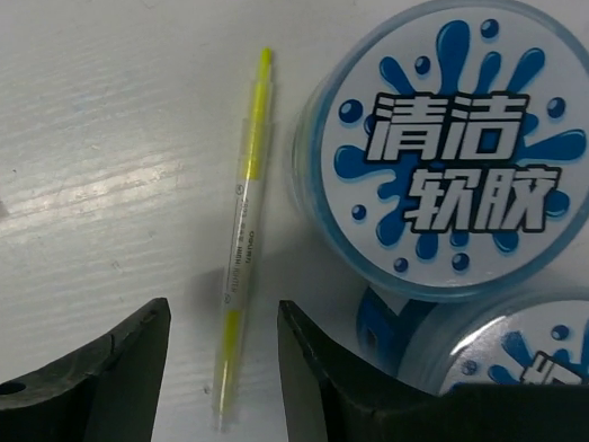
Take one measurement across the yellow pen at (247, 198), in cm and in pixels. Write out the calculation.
Real size ≈ 14.6 cm
Edges: (223, 430), (264, 49)
Apparent size = √((264 − 223)² + (430 − 49)²) = 383 px
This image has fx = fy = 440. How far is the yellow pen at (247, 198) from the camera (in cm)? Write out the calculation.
Distance from the camera = focal length × real size ÷ apparent size = 440 × 14.6 ÷ 383 = 16.8 cm
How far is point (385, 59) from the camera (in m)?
0.09
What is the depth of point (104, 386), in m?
0.08
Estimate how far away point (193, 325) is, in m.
0.17
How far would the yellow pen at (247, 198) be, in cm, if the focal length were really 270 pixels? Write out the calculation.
Distance from the camera = focal length × real size ÷ apparent size = 270 × 14.6 ÷ 383 = 10.3 cm
